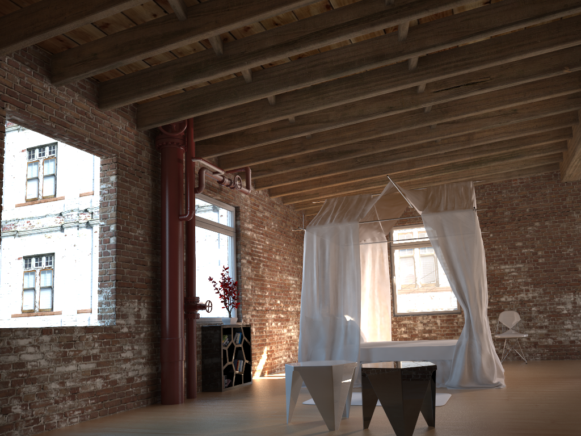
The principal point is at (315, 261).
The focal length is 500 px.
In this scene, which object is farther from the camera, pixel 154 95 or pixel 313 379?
pixel 154 95

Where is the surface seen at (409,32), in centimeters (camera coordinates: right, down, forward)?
(88, -215, 469)

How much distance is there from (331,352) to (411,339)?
11.8 feet

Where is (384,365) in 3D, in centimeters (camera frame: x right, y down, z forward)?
(52, 77, 369)

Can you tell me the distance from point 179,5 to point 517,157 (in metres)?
6.07

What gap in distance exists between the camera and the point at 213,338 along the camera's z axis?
650 centimetres

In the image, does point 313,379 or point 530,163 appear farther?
point 530,163

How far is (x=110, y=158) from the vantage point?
5374mm

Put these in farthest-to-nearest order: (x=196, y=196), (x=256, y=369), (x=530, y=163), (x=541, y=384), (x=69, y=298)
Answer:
(x=69, y=298) > (x=530, y=163) > (x=256, y=369) > (x=196, y=196) > (x=541, y=384)

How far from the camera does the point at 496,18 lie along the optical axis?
442cm

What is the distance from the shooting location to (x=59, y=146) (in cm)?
1998

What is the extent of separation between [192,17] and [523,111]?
442 centimetres

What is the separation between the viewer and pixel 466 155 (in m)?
7.85

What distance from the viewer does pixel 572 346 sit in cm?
868

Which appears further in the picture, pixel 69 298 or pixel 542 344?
pixel 69 298

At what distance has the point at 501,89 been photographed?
19.9 feet

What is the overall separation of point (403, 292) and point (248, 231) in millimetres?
3508

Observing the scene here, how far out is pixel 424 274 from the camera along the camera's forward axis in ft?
32.1

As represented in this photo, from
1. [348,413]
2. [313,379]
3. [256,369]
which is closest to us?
[313,379]

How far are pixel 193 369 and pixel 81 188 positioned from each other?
1599 centimetres

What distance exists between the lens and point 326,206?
744 centimetres

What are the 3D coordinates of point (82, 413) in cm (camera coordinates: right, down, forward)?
(-215, 141, 463)

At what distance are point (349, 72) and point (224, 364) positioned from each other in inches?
153
